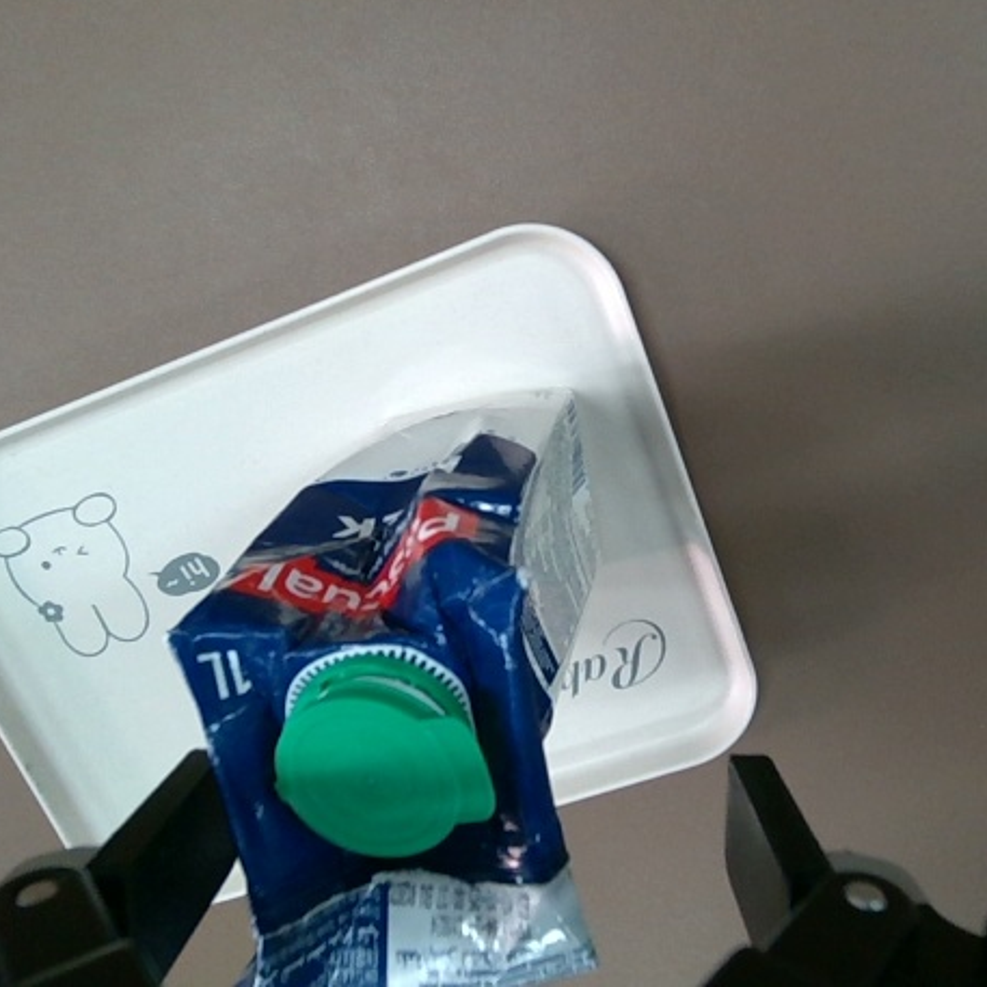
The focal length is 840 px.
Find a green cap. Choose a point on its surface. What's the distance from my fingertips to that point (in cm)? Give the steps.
Where the fingertips would meet: at (490, 776), depth ≈ 16.4 cm
Green cap: at (379, 759), depth ≈ 12.7 cm
Ahead = object depth - fingertip depth = 12.7 - 16.4 = -3.7 cm
Right of the fingertips ≈ -1.5 cm
Down from the fingertips ≈ -1.6 cm
Straight-line distance = sqrt(ahead^2 + right^2 + down^2) = sqrt((-3.7)^2 + (-1.5)^2 + (-1.6)^2) = 4.3 cm
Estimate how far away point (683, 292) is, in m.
0.30
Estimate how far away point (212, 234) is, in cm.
30.8
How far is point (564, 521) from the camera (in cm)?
25.2
